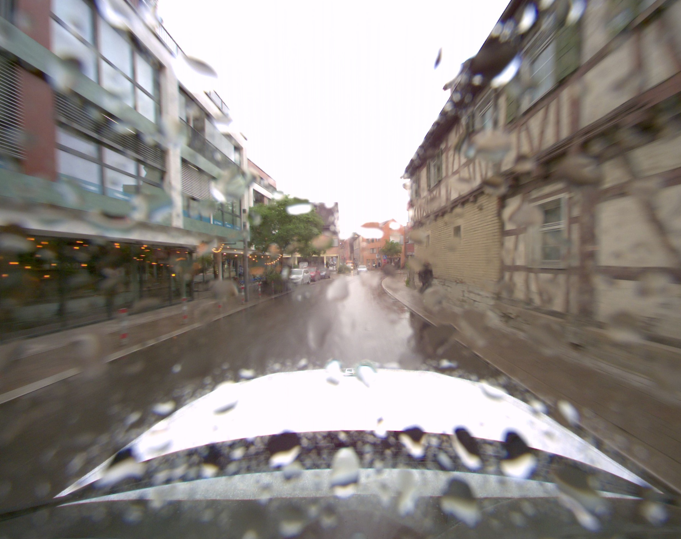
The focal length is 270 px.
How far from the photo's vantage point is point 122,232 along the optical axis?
817 centimetres

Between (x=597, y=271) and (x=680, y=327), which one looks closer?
(x=680, y=327)

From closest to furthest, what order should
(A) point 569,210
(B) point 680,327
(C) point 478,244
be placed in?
(B) point 680,327 → (A) point 569,210 → (C) point 478,244

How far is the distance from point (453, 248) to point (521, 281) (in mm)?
3849

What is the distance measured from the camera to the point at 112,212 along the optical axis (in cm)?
753

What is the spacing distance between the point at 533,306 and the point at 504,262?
4.77 ft

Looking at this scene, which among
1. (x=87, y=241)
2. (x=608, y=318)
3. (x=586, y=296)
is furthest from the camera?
(x=87, y=241)

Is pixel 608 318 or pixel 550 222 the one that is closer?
pixel 608 318

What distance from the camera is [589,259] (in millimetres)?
4148

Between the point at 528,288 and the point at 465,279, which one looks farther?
the point at 465,279

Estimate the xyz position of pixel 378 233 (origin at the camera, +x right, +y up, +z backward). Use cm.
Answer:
(977, 883, -6724)

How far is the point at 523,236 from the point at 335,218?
4932 cm

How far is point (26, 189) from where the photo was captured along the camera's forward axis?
5.58m

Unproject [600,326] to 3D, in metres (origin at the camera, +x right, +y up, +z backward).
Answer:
(3.92, -0.84, -3.94)

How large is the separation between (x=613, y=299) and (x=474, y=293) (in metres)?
4.22

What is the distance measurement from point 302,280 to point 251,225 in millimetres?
6695

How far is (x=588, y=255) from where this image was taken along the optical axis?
4.16 meters

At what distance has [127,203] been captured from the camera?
801cm

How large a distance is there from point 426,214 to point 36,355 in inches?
476

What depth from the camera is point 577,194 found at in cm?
438

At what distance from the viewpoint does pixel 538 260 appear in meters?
5.54

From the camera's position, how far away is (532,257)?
5615 millimetres

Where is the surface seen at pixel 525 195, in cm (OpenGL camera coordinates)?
(405, 159, -574)
